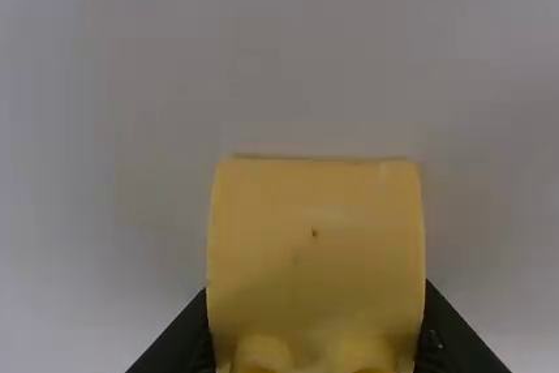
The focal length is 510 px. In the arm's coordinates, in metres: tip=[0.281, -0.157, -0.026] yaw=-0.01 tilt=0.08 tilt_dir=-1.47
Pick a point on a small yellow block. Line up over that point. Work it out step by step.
Small yellow block: pixel (315, 245)
Spot straight below the gripper: (316, 310)
Gap right in the picture ≈ 0.000 m
Gap up in the picture ≈ 0.025 m
Picture right, in the arm's axes = (cos(yaw), sin(yaw)) = (cos(-0.01), sin(-0.01)) = (1.000, -0.010)
Picture up, in the arm's axes = (-sin(yaw), cos(yaw)) = (0.010, 1.000)
Move = gap right × picture right + gap up × picture up = 0.000 × (1.000, -0.010) + 0.025 × (0.010, 1.000) = (0.000, 0.025) m
New position = tip + move = (0.281, -0.157) + (0.000, 0.025) = (0.281, -0.132) m
Distance to move = √(0.000² + 0.025²) = 0.025 m
Lined up to begin with (within 0.02 m)? 0.025 ≥ 0.02, so no
